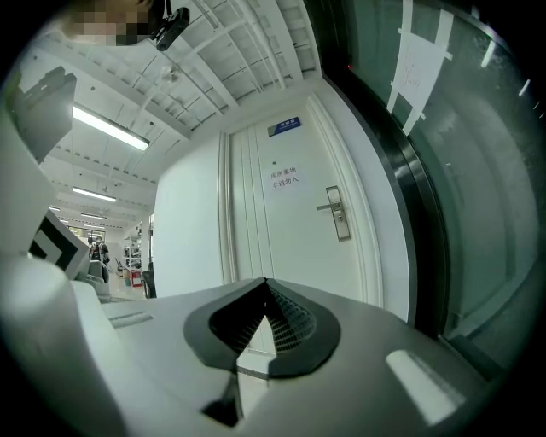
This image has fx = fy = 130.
1. I'd like the distance from the camera to the spot at (x=262, y=236). In mm, please. Roughly is fine.
899 millimetres
2. Give me the range from the camera to the spot at (x=160, y=212). In mm, please. Roughly is fine.
1511 millimetres
3. If I drew a straight line from the spot at (x=273, y=109) to the spot at (x=217, y=199), how long would it be, in mm? Roughly is fine.
995 millimetres
4. depth of the spot at (x=217, y=199)
In mm, please. Roughly is fine.
1048 millimetres
